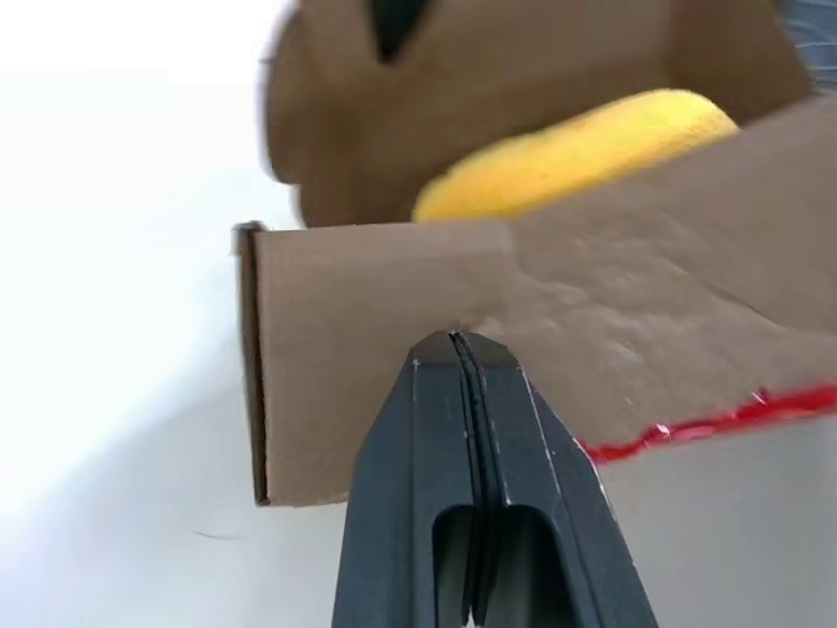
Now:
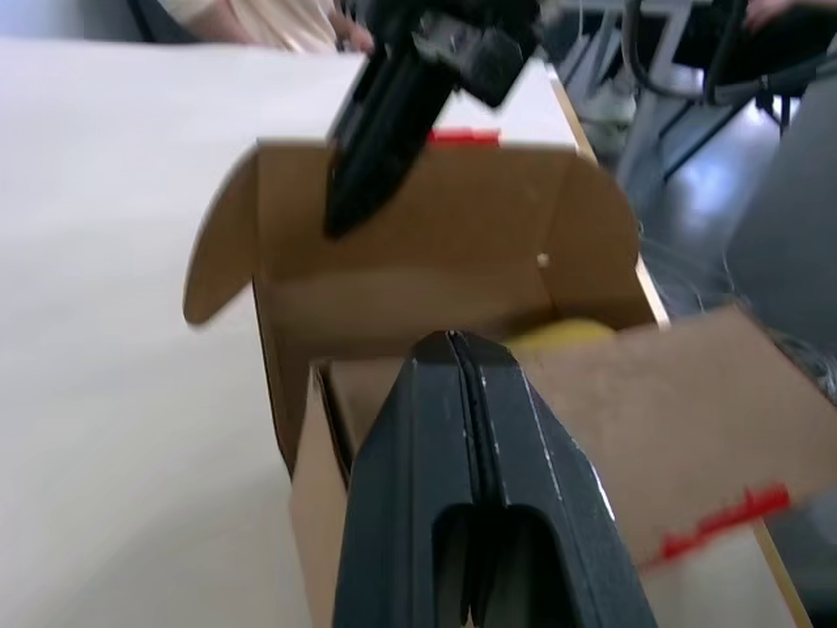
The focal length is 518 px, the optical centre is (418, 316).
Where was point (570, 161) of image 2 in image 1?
out of view
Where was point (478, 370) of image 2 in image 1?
on the gripper
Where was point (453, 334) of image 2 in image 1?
on the gripper
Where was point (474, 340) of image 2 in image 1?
on the gripper
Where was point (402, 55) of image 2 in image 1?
out of view
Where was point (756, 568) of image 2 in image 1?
out of view
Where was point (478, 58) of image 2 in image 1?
out of view
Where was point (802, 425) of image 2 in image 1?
out of view
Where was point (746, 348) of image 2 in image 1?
out of view
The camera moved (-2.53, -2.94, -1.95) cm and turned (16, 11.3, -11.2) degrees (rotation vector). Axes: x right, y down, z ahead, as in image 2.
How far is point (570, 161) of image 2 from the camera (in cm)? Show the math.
In image 1: out of view, so can't triangulate
Estimated depth: about 23.4 cm
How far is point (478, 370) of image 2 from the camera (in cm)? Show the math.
In image 1: it moves with the camera, so can't triangulate
Estimated depth: about 7.3 cm
